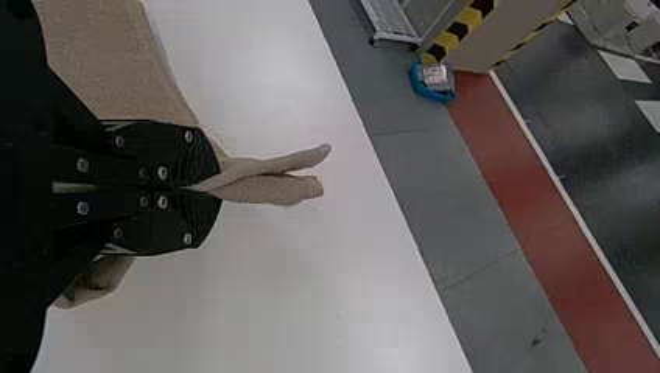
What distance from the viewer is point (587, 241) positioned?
2.390 meters

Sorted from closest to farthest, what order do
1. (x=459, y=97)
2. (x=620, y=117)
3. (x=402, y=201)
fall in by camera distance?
1. (x=402, y=201)
2. (x=459, y=97)
3. (x=620, y=117)

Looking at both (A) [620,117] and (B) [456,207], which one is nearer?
(B) [456,207]

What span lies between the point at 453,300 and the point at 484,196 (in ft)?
2.448

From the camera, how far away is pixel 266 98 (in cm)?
44.0

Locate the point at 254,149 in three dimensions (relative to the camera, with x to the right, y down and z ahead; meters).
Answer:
(-0.094, -0.041, 0.397)

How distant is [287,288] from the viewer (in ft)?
1.124

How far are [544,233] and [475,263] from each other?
779 mm

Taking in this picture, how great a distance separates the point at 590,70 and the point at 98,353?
19.089 ft

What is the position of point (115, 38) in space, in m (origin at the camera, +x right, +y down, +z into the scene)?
(-0.217, -0.146, 0.331)

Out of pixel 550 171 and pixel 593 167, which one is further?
pixel 593 167

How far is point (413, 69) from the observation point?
2.109 m

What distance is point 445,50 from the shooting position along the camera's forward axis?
2.213 metres

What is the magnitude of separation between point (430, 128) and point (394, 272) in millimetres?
1734

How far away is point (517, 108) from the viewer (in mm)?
2773

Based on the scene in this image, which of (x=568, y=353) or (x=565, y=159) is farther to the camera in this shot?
(x=565, y=159)

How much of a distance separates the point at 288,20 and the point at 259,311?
43.6 cm

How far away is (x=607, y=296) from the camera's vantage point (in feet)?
7.226

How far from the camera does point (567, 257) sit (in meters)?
2.163

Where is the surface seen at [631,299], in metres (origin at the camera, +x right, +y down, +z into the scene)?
(2.068, 0.798, 2.342)

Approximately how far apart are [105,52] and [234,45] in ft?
0.550

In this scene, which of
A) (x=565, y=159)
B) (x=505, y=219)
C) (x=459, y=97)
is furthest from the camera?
(x=565, y=159)

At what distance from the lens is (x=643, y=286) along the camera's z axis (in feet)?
8.242
